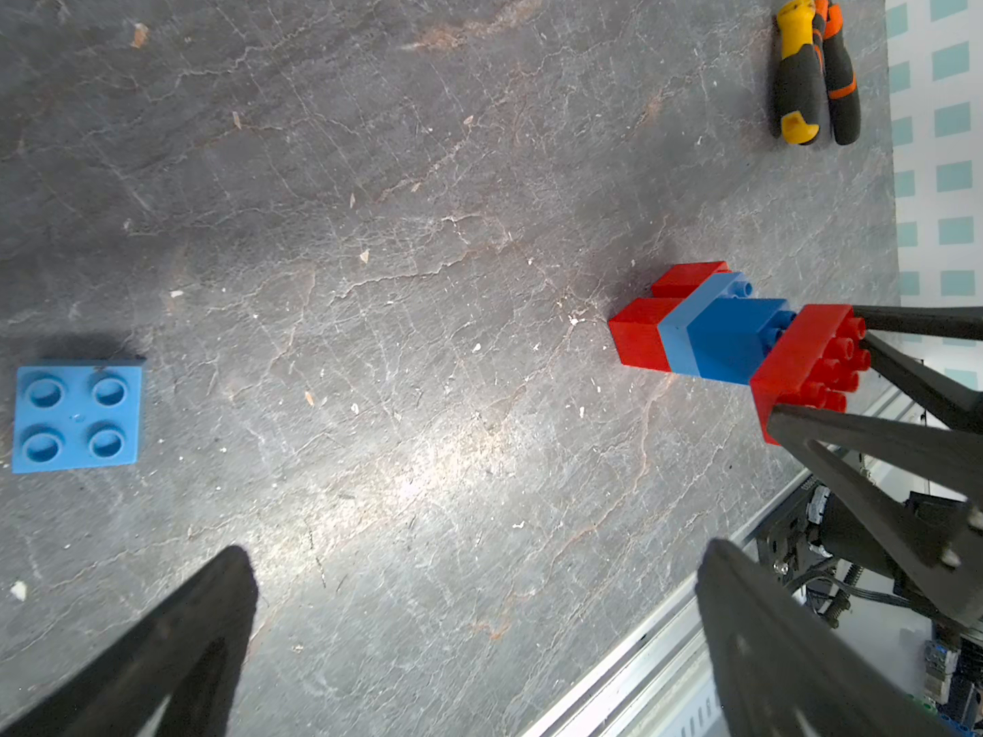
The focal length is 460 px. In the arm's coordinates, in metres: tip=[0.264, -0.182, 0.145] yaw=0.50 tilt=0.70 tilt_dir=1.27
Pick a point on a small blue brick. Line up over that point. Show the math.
Small blue brick: at (79, 398)
Spot straight below the gripper: (321, 435)
Gap right in the picture ≈ -0.083 m
Gap up in the picture ≈ 0.026 m
Picture right, in the arm's axes = (cos(yaw), sin(yaw)) = (cos(0.50), sin(0.50)) = (0.878, 0.479)
Picture up, in the arm's axes = (-sin(yaw), cos(yaw)) = (-0.479, 0.878)
Move = gap right × picture right + gap up × picture up = -0.083 × (0.878, 0.479) + 0.026 × (-0.479, 0.878) = (-0.085, -0.017) m
Target = tip + move = (0.264, -0.182) + (-0.085, -0.017) = (0.179, -0.199) m
Length of the move = √((-0.085)² + (-0.017)²) = 0.087 m
Lined up to begin with (within 0.02 m)? 0.087 ≥ 0.02, so no
